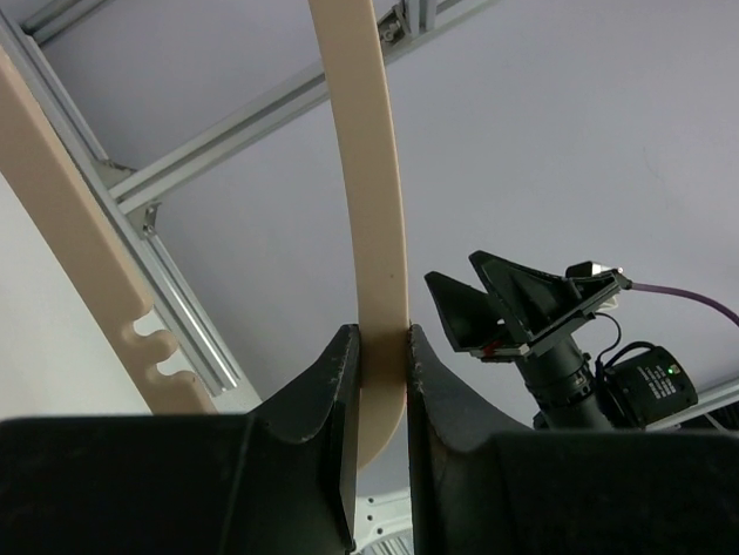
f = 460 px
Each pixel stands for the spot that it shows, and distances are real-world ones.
From the spot at pixel (56, 214), how far is the spot at pixel (595, 62)? Round it. Answer: 74cm
How far is the spot at pixel (136, 220) from me, looking through this camera? Round it. Answer: 62cm
How much farther from the camera is the spot at pixel (515, 157) than the spot at pixel (56, 214)? Round it. Answer: 58cm
Judging by depth only, is the spot at pixel (429, 123) nearer to the viewer than the spot at pixel (82, 412)? Answer: no
